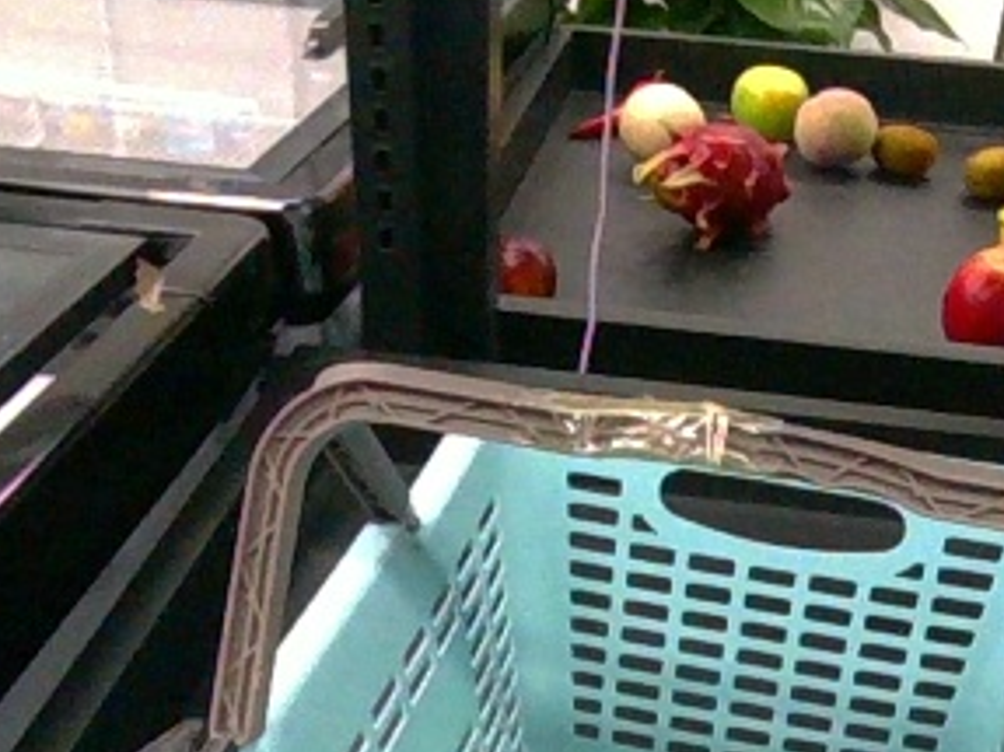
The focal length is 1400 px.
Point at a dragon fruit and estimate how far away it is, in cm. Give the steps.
Location: (722, 180)
Opposite edges: (684, 134), (765, 229)
Apparent span = sqrt((765 - 684)^2 + (229 - 134)^2) = 125 px
True span ≈ 11.5 cm
Depth = focal length * true span / apparent span = 1400 * 11.5 / 125 = 128.8 cm
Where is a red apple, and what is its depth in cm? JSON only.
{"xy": [1002, 295], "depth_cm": 110.7}
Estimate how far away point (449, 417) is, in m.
0.398
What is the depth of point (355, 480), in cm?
49.1
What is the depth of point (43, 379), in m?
0.733
